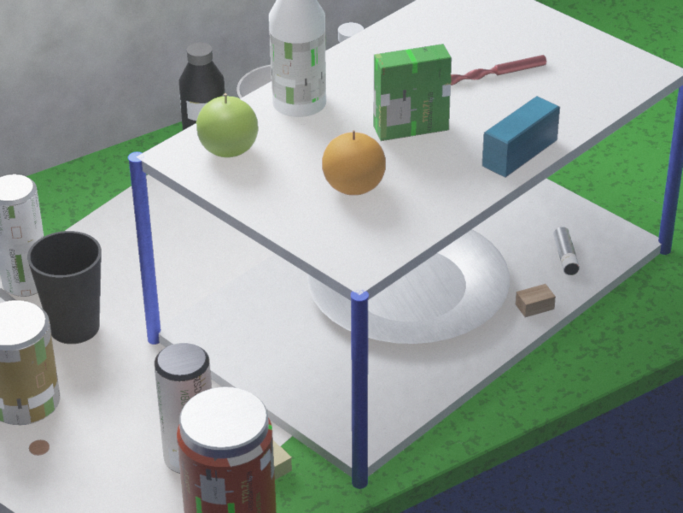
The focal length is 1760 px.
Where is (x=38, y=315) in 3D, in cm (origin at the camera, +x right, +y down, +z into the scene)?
(-30.2, 5.9, 175.7)

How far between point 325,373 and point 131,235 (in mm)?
338

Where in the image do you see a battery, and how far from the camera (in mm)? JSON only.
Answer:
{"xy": [566, 250], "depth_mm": 1955}

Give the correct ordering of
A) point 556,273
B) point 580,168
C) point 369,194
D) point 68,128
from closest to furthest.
point 369,194 → point 556,273 → point 580,168 → point 68,128

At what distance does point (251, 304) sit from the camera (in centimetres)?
191.6

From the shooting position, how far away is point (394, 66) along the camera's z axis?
1.705 meters

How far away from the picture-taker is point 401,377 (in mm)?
1824

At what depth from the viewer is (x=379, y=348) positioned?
6.100ft

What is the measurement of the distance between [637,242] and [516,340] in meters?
0.223

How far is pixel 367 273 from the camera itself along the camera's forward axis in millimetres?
1598

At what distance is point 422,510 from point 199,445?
4.207ft

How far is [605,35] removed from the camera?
6.261 feet

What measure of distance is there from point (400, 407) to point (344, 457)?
91 millimetres

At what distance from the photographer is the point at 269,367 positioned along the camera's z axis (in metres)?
1.838

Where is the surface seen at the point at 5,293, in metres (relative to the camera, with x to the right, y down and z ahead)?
(-0.362, 0.040, 1.893)

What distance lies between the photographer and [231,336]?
1876mm

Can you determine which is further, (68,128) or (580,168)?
(68,128)

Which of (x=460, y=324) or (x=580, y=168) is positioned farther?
(x=580, y=168)
